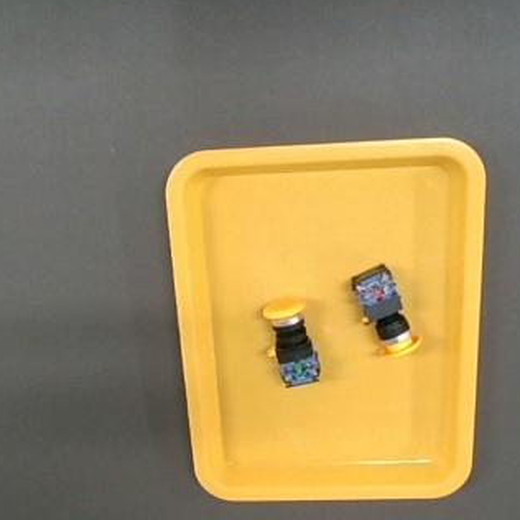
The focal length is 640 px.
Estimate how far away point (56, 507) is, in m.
0.68
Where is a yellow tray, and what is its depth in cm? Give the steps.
Location: (270, 221)
Endpoints: (325, 145), (331, 499)
Size in pixels = sqrt((331 - 325)^2 + (499 - 145)^2) = 354 px
Real size: about 33.3 cm
Depth = focal length * real size / size in pixels = 640 * 33.3 / 354 = 60.2 cm
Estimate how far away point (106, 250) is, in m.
0.59
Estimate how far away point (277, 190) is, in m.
0.56
